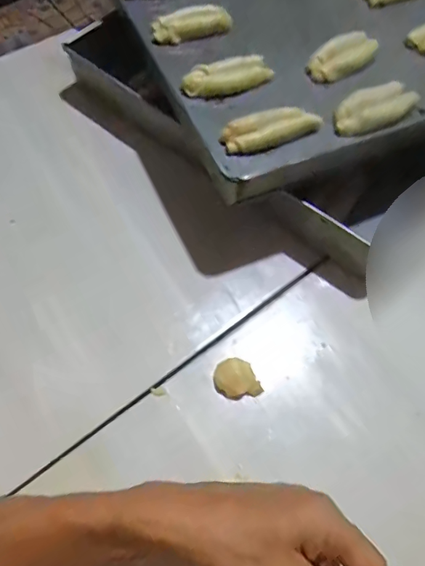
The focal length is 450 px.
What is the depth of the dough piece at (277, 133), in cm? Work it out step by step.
Edges: (224, 147), (319, 115)
True size ≈ 10.3 cm
Size in the image = √((319 - 224)² + (147 - 115)²) = 100 px
Distance from the camera = focal length · true size / size in the image = 450 · 10.3 / 100 = 46.4 cm
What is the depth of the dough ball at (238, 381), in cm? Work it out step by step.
Edges: (213, 382), (260, 382)
True size ≈ 4.3 cm
Size in the image = 260 - 213 = 47 px
Distance from the camera = focal length · true size / size in the image = 450 · 4.3 / 47 = 41.2 cm
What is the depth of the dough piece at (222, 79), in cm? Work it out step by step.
Edges: (180, 89), (272, 70)
True size ≈ 10.6 cm
Size in the image = √((272 - 180)² + (89 - 70)²) = 94 px
Distance from the camera = focal length · true size / size in the image = 450 · 10.6 / 94 = 50.7 cm
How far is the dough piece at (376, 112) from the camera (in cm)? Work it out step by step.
Edges: (333, 123), (419, 95)
True size ≈ 9.8 cm
Size in the image = √((419 - 333)² + (123 - 95)²) = 90 px
Distance from the camera = focal length · true size / size in the image = 450 · 9.8 / 90 = 49.0 cm
